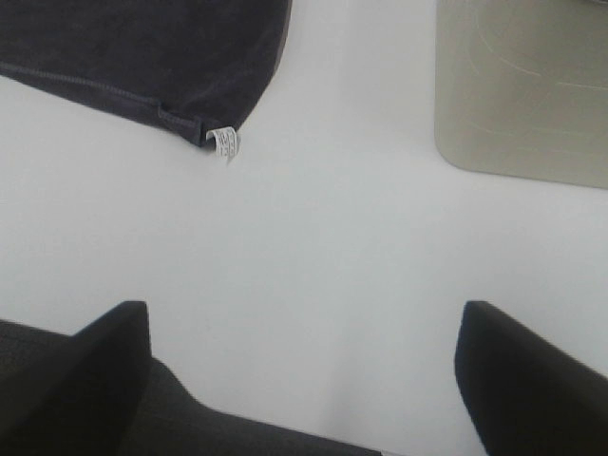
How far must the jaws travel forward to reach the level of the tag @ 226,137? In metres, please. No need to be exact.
The tag @ 226,137 is 0.29 metres ahead.
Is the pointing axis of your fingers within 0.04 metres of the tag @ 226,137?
no
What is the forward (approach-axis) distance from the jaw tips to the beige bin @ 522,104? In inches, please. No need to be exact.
Roughly 8 inches ahead of the tips.
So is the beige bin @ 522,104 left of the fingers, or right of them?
Right, no doubt.
